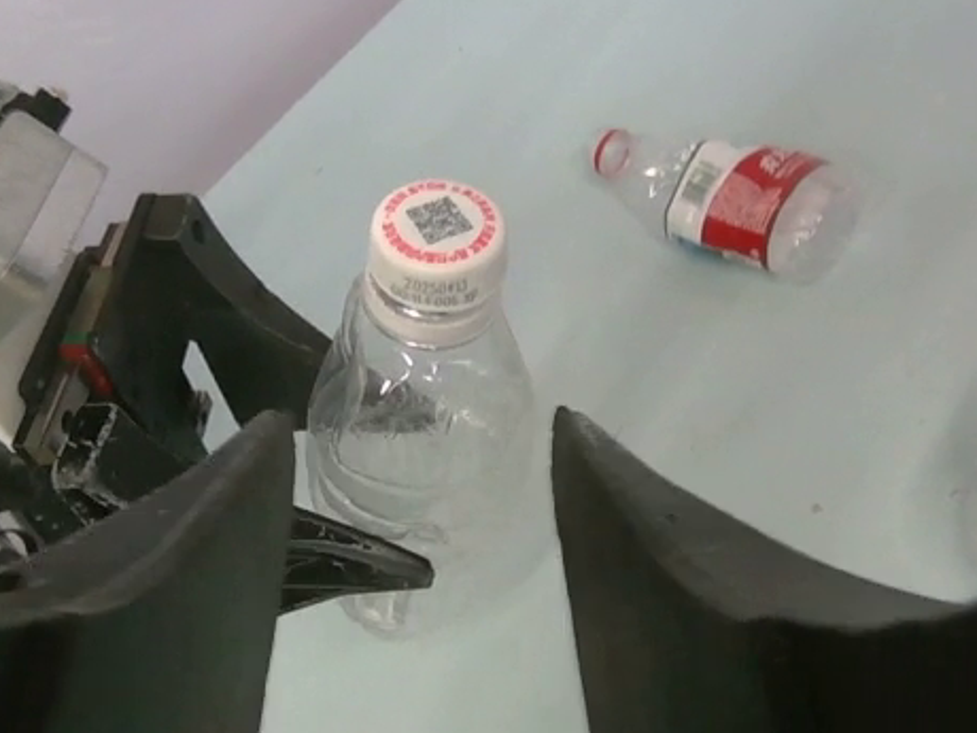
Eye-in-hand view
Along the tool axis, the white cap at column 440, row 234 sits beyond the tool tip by 43 mm.
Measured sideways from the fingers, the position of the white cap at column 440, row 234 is 4 mm right.
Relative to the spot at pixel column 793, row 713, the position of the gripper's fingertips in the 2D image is higher.
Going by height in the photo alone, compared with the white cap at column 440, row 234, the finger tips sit lower.
